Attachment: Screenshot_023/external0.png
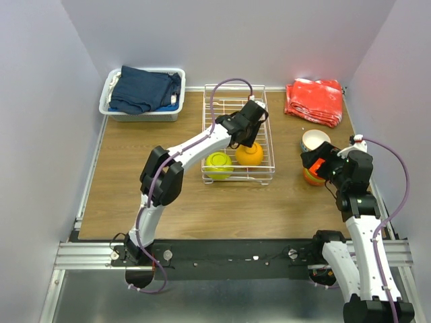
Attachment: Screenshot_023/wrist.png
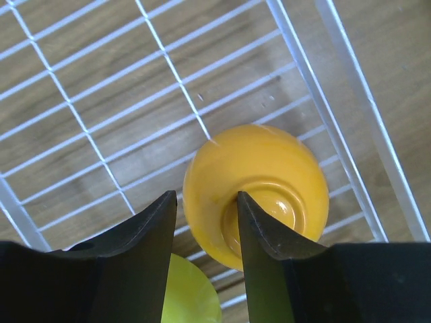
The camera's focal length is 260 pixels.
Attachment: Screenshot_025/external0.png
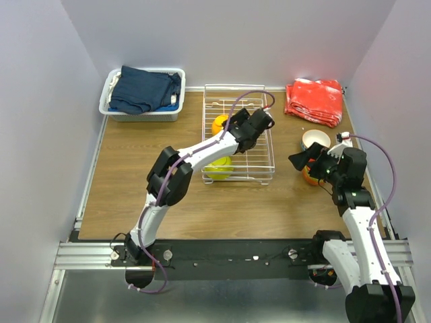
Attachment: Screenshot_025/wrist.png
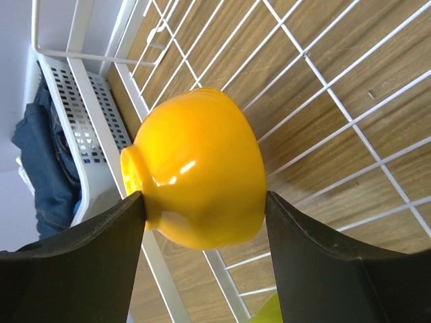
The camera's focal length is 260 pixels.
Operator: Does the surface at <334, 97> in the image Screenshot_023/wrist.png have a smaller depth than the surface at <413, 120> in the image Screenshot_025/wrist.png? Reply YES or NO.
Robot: NO
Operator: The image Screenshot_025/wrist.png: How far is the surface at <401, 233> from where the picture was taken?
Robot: 18.1 cm
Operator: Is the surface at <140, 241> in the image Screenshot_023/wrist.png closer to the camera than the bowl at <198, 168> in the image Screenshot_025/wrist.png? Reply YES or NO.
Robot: YES
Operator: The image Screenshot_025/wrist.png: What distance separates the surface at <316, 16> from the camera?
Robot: 19.6 cm
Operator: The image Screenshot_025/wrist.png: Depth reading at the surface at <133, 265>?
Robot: 12.5 cm
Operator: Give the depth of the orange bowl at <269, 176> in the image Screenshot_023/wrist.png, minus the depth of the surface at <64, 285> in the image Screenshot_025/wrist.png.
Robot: 8.6 cm
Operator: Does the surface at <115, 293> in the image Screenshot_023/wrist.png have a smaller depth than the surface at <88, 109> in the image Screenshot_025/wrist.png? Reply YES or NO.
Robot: YES
